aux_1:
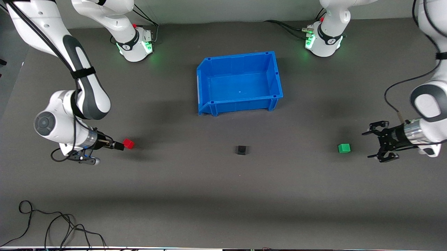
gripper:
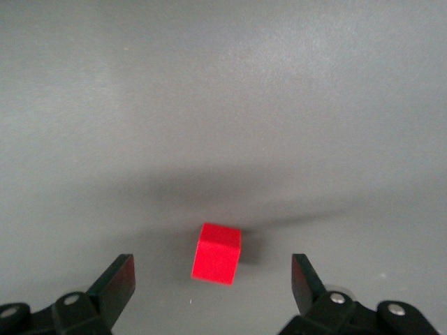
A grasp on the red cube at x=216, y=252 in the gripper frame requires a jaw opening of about 3 centimeters.
